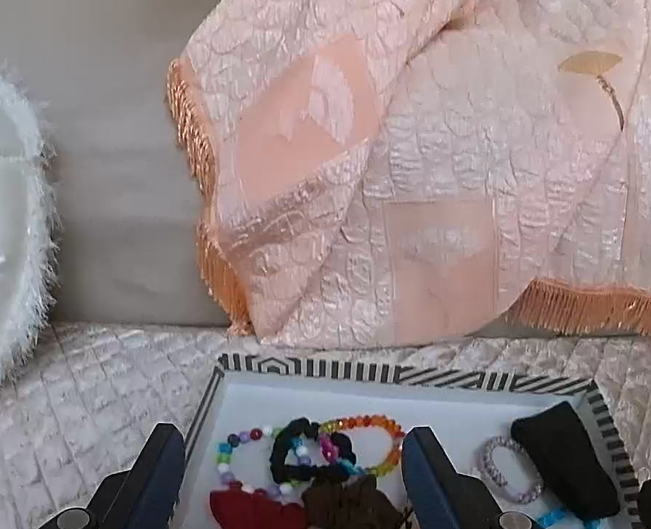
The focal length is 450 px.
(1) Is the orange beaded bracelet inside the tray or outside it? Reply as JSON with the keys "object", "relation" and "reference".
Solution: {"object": "orange beaded bracelet", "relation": "inside", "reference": "tray"}
(2) Who is nearer to the camera, the peach brocade throw @ (479,160) or the black scrunchie @ (305,453)?
Solution: the black scrunchie
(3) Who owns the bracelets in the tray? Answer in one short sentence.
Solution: I can't tell from the photo who owns the bracelets.
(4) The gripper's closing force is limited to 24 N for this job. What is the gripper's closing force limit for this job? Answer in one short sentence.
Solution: The closing force limit is 24 N.
(5) What's the distance from my viewpoint to the spot @ (348,515)? Roughly is fine.
Solution: 25 centimeters
(6) Camera-to-smooth grey backrest @ (94,94) range? Roughly is fine.
Solution: 39 centimeters
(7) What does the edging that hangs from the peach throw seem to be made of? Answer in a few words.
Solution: Shiny thread or cord fringe
